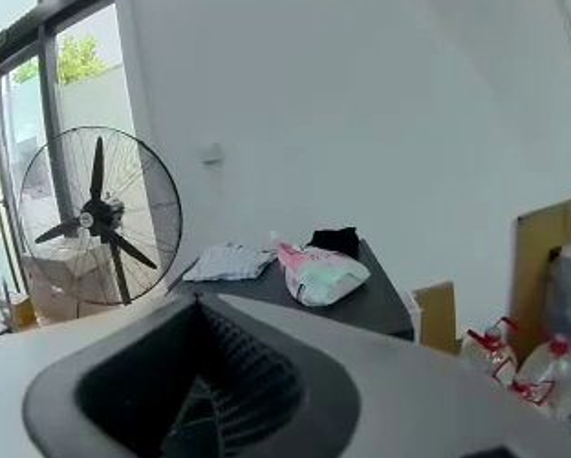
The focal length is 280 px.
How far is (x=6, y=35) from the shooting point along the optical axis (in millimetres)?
1302

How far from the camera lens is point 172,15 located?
109.9cm

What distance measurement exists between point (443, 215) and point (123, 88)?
2118mm

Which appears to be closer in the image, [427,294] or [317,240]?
[317,240]

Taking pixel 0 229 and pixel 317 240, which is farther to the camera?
pixel 0 229

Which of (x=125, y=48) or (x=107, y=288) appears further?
(x=107, y=288)

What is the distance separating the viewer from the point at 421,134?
1268 millimetres

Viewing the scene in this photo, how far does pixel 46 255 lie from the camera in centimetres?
123.8

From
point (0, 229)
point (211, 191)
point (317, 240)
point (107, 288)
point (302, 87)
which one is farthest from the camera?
point (0, 229)

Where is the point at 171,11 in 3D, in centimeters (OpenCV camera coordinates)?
(-54.5, -114.7, 109.1)

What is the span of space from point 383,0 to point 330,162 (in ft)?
2.717

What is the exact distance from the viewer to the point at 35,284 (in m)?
1.396

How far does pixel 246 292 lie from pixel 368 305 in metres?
0.326

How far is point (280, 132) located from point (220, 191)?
42.1 cm

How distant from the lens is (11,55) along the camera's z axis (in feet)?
4.723

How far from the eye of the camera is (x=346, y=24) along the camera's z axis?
112.1 centimetres

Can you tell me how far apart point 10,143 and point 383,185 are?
3156 millimetres

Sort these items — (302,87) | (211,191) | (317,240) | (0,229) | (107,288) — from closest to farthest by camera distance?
1. (317,240)
2. (302,87)
3. (211,191)
4. (107,288)
5. (0,229)

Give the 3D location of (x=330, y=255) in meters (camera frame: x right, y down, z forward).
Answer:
(0.115, 0.068, 0.745)

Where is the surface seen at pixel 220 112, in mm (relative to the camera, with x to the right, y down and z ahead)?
(-301, -569, 1255)

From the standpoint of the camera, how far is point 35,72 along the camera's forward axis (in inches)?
59.59

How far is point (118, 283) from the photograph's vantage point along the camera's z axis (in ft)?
4.176

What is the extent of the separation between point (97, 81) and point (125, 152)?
90.0 centimetres
